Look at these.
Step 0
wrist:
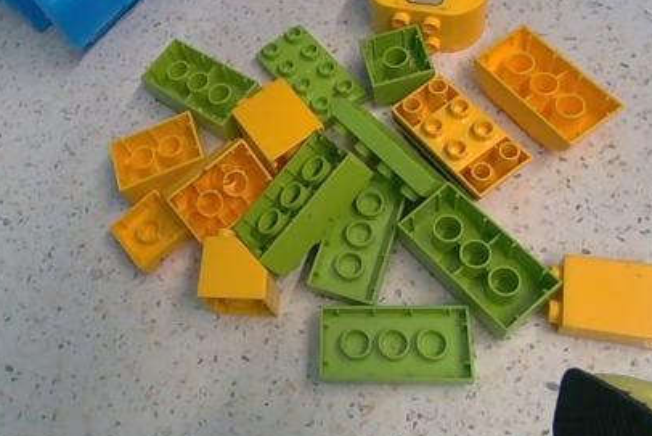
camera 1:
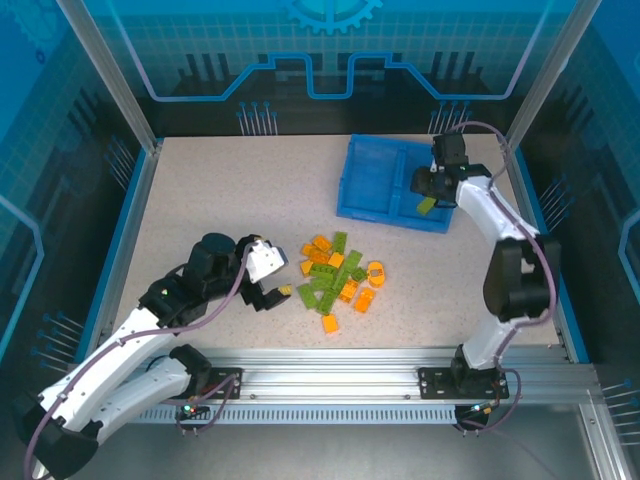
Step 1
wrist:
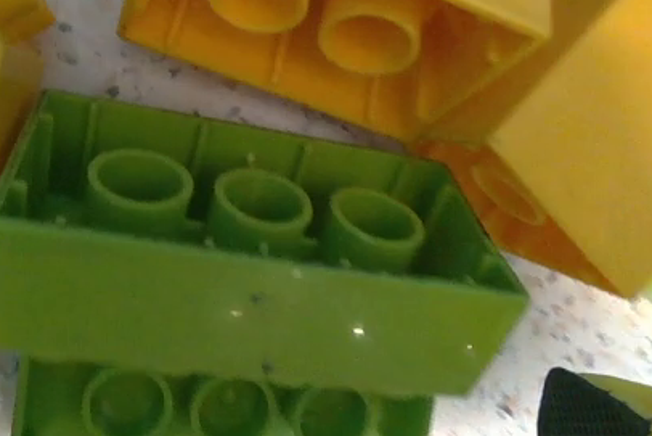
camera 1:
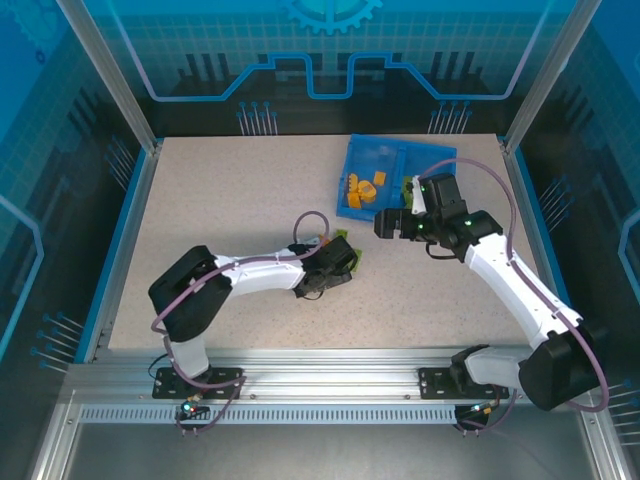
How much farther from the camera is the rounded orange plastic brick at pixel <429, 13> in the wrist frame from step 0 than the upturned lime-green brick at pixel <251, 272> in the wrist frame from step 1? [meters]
0.249 meters.

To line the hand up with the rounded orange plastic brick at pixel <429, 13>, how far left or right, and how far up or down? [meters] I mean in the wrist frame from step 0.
0.086 meters to the right; 0.001 meters up.

